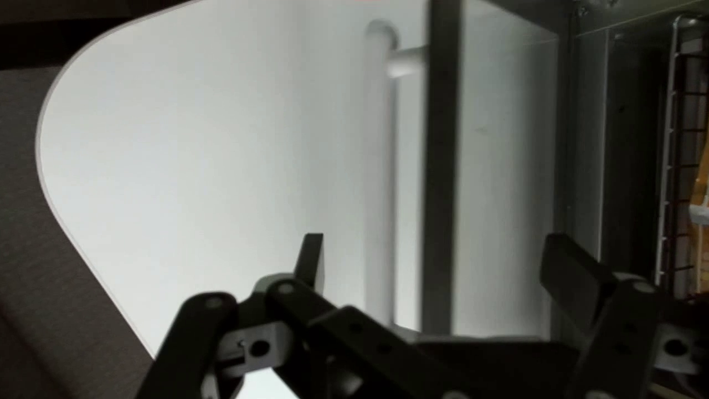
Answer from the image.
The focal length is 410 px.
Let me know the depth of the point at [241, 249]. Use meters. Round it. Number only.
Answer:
0.26
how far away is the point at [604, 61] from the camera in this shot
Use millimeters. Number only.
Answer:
298
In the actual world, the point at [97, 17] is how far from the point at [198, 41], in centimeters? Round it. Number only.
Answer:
67
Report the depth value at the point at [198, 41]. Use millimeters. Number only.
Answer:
239
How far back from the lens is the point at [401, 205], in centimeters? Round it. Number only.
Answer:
30
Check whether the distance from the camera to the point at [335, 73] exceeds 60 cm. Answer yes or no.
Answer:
No.
